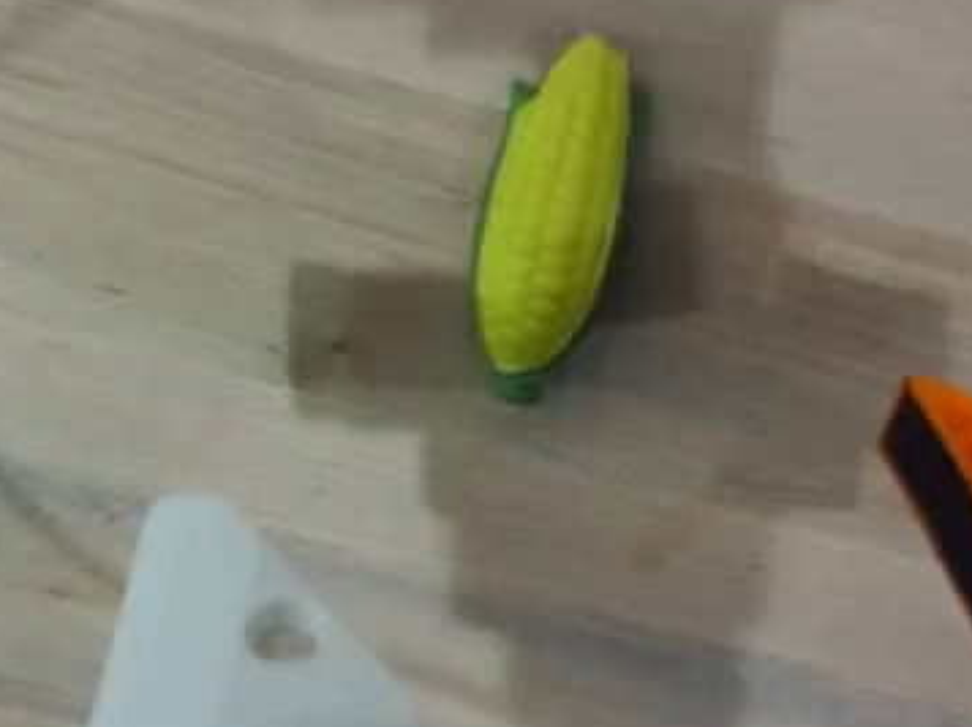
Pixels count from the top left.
From the camera, how far is the corn cob at (554, 202)?
a. 0.417m b. 0.135m c. 0.237m d. 0.077m
Answer:
c
how long the corn cob at (554, 202) is?
a. 0.095m b. 0.168m c. 0.296m d. 0.521m
Answer:
a
What's the actual width across the corn cob at (554, 202)?
a. 0.014m b. 0.022m c. 0.034m d. 0.009m
Answer:
c
